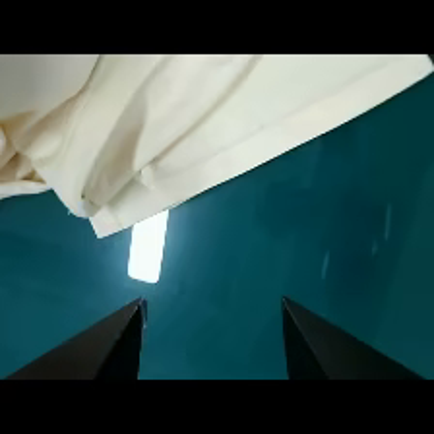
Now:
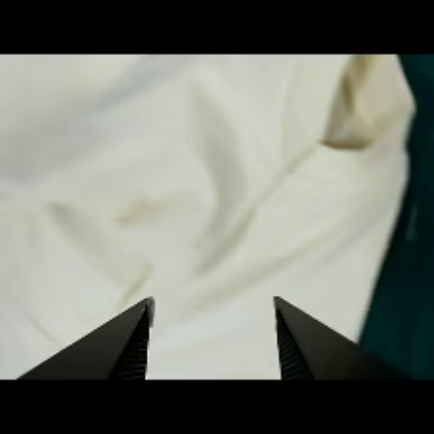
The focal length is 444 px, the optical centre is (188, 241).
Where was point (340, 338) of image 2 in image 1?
on the gripper
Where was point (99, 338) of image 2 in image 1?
on the gripper
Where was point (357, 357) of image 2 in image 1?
on the gripper
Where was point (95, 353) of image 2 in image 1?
on the gripper
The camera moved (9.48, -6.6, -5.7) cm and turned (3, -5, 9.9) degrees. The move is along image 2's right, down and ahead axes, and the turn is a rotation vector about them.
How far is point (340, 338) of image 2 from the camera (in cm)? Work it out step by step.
Match in image 1: it moves with the camera, so can't triangulate
Depth by eye ≈ 12.6 cm
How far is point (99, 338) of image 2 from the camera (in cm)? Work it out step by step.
Match in image 1: it moves with the camera, so can't triangulate
Depth by eye ≈ 12.9 cm
